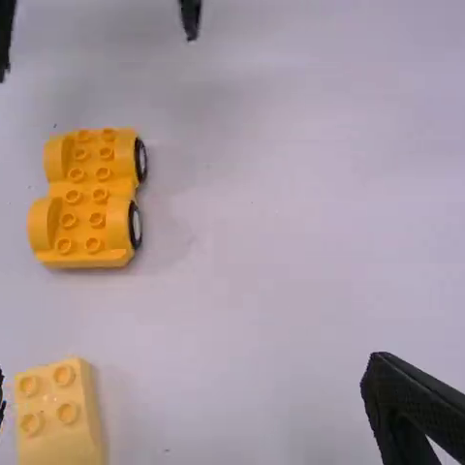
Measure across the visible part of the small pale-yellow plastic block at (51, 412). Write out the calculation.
Real size ≈ 3.4 cm
Edge pixels: (18, 414), (97, 411)
Apparent size = √((97 − 18)² + (414 − 411)²) = 79 px
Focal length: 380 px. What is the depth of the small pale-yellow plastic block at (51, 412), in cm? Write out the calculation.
Depth = focal length × real size / apparent size = 380 × 3.4 / 79 = 16.4 cm
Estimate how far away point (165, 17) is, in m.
0.332
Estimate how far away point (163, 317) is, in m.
0.201
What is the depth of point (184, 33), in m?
0.319
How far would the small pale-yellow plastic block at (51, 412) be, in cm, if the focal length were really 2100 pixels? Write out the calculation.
Depth = focal length × real size / apparent size = 2100 × 3.4 / 79 = 90.4 cm
